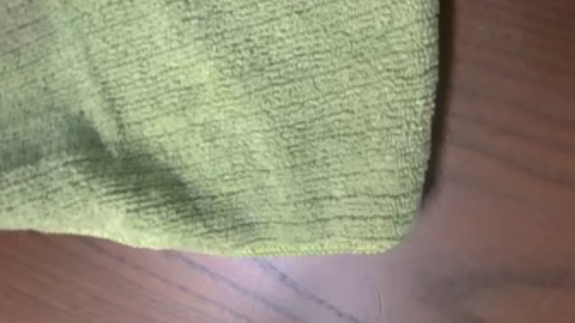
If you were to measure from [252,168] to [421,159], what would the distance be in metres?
0.063

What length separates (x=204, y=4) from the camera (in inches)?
7.80

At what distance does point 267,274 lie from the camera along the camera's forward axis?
23.4cm

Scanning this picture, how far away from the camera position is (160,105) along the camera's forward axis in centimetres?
21.6

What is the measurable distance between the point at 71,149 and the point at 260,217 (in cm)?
8.2

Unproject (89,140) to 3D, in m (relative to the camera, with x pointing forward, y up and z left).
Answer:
(0.227, 0.008, 0.080)

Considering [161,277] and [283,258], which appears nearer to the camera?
[283,258]

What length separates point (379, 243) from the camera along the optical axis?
0.658ft

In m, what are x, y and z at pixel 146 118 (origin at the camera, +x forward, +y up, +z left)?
(0.220, 0.017, 0.055)

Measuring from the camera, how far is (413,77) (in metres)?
0.181

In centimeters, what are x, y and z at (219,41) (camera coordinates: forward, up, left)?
(20.0, 4.2, 2.4)

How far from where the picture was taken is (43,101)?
0.771 feet

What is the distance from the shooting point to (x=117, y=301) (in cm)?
26.9

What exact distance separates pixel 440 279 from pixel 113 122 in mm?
142

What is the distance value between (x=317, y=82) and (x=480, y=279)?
0.094 meters

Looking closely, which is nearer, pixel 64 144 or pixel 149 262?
pixel 64 144

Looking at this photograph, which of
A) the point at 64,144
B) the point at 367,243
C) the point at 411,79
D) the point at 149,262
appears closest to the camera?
the point at 411,79

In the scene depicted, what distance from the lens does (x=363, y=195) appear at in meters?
0.197

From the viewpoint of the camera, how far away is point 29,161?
228 mm

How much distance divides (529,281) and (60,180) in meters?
0.183

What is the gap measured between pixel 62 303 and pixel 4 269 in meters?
0.037

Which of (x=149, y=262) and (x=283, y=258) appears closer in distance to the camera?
(x=283, y=258)

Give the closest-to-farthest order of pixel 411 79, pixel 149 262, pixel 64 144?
pixel 411 79, pixel 64 144, pixel 149 262
